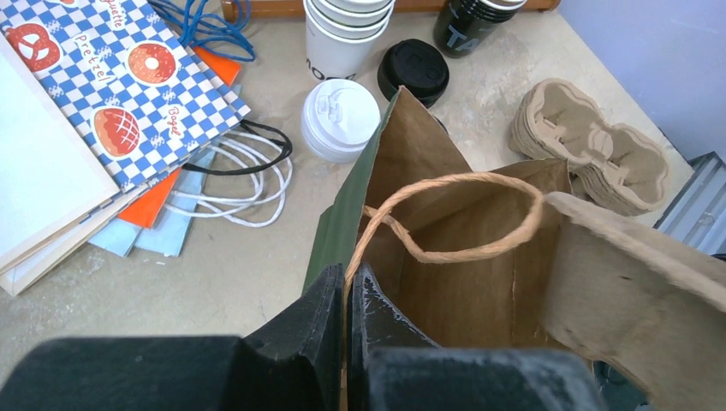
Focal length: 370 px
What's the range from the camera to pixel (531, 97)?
45.2 cm
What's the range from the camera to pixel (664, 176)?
46.9 cm
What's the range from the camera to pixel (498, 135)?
50.9 cm
